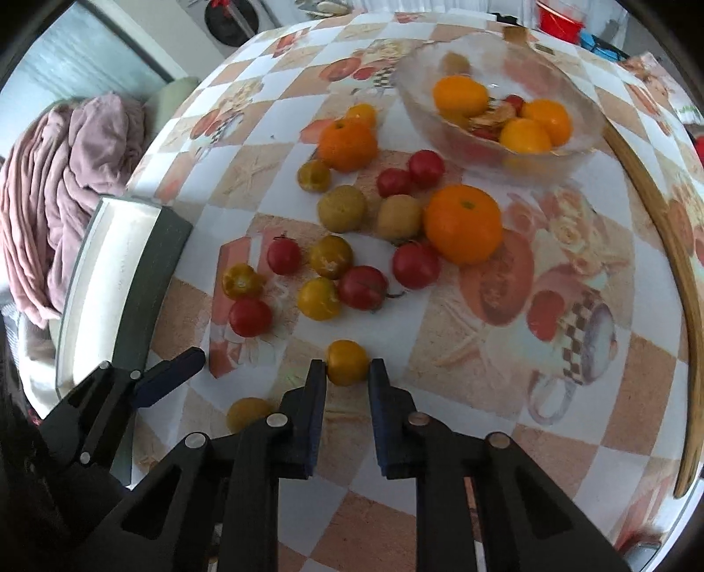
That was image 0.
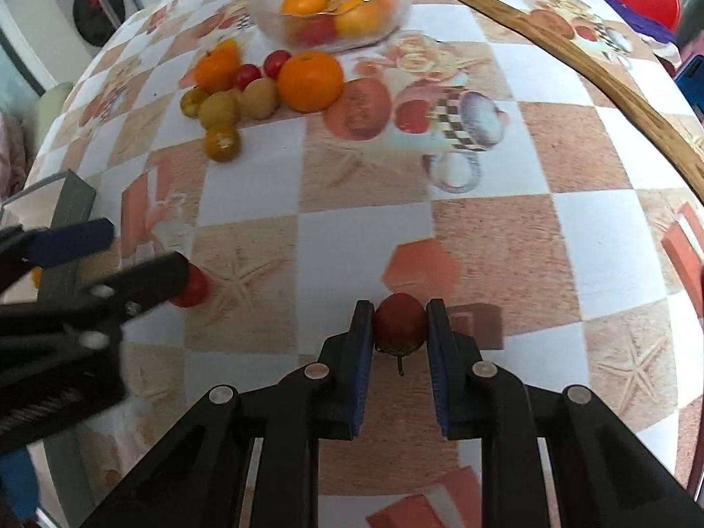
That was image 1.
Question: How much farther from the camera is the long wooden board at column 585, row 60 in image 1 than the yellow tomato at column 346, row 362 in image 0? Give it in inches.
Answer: 2.5 inches

